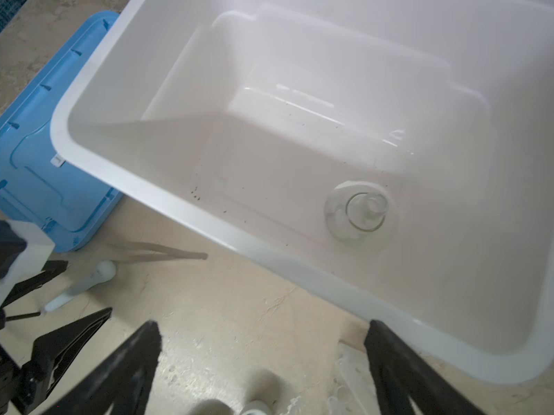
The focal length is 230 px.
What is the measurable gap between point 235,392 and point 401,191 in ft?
1.01

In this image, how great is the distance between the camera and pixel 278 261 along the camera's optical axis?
136 millimetres

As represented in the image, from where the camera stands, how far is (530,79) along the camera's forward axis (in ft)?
0.62

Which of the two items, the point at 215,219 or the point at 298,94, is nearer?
the point at 215,219

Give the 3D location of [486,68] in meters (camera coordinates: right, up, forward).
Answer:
(0.181, 0.114, 0.213)

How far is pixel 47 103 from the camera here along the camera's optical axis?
35.7 centimetres

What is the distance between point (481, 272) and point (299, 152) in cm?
22.8

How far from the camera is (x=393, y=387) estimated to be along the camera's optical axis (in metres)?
0.08

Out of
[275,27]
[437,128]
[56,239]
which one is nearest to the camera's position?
[275,27]

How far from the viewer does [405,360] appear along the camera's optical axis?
7.5 centimetres

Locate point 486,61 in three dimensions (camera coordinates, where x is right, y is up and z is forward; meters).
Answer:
(0.178, 0.117, 0.210)

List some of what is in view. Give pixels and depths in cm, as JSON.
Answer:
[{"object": "white bin", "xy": [294, 276], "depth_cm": 13.4}]

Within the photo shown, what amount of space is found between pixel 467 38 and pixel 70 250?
47.9 cm

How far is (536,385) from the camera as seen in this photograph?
0.897 feet

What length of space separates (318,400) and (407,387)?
0.815 feet

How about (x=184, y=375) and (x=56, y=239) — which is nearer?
(x=184, y=375)

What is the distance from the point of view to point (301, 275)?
0.13 m

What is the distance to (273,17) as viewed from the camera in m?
0.25
